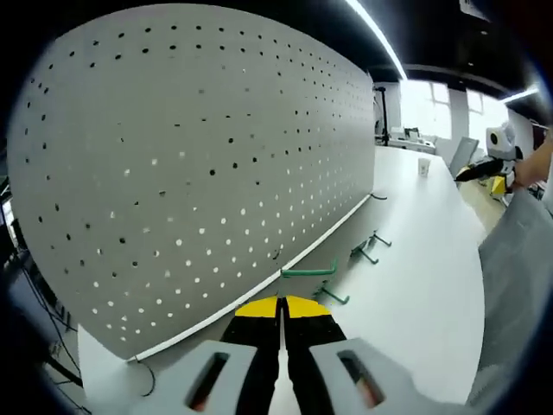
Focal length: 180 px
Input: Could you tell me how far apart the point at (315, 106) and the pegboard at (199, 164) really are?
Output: 19.6 cm.
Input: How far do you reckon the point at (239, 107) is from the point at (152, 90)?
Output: 9.1 cm.
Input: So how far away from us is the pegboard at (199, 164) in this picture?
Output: 15.1 cm.
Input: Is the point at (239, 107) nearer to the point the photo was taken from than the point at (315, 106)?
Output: Yes.
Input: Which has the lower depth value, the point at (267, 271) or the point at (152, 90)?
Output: The point at (152, 90).
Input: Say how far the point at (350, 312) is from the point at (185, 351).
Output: 22.0 cm.
